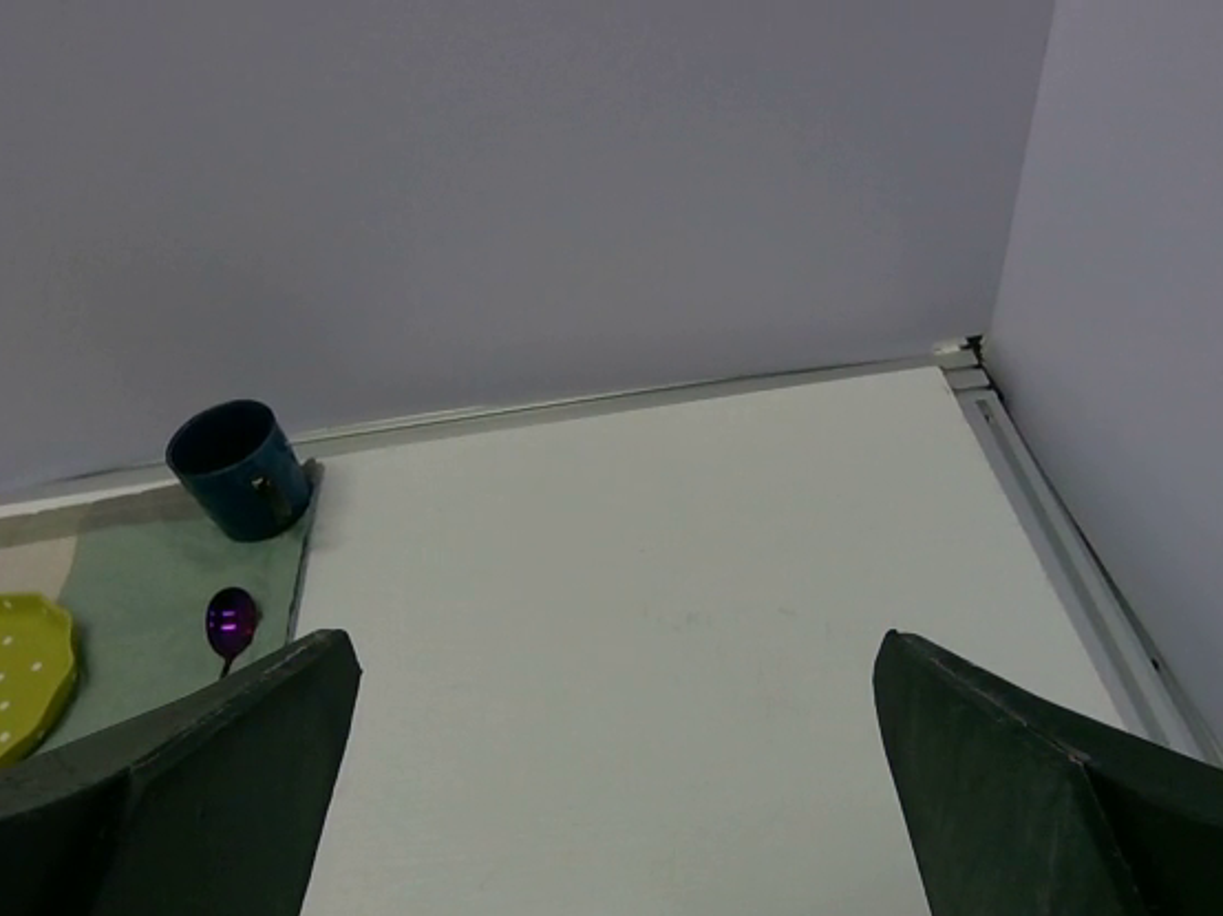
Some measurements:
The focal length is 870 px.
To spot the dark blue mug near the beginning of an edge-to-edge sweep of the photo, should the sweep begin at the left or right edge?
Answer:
Left.
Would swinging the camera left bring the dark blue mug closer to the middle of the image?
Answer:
Yes.
